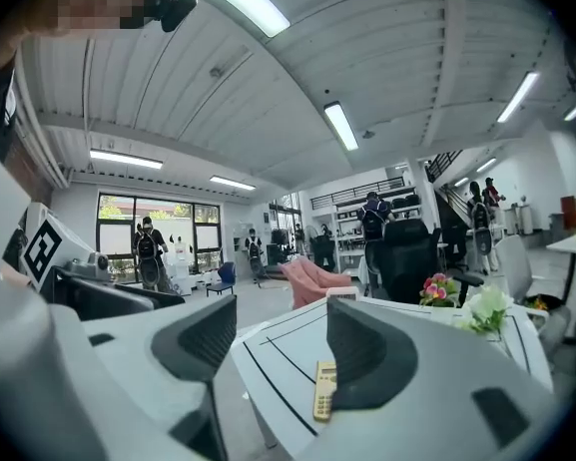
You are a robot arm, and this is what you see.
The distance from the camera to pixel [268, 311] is 2.31 m.
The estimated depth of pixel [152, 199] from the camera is 2.96 m.
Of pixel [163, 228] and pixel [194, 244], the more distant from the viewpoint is pixel [194, 244].
